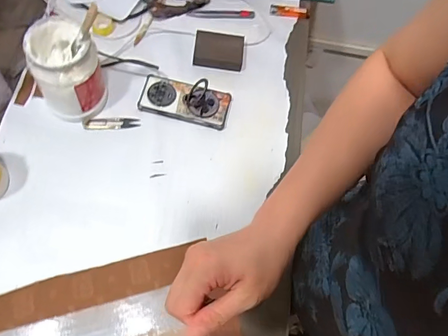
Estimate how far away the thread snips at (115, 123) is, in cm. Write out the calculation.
Endpoints: (82, 124), (140, 123)
Real size ~ 11.2 cm
Size in pixels = sqrt((140 - 82)**2 + (124 - 123)**2) = 58 px
Focal length ~ 370 px
Depth = focal length * real size / size in pixels = 370 * 11.2 / 58 = 71.4 cm
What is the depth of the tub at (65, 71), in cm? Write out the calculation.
Endpoints: (50, 17), (79, 121)
Real size ~ 19.3 cm
Size in pixels = sqrt((79 - 50)**2 + (121 - 17)**2) = 108 px
Depth = focal length * real size / size in pixels = 370 * 19.3 / 108 = 66.1 cm
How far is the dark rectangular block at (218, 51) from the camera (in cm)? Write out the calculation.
Endpoints: (194, 47), (243, 54)
Real size ~ 10.6 cm
Size in pixels = sqrt((243 - 194)**2 + (54 - 47)**2) = 49 px
Depth = focal length * real size / size in pixels = 370 * 10.6 / 49 = 80.0 cm
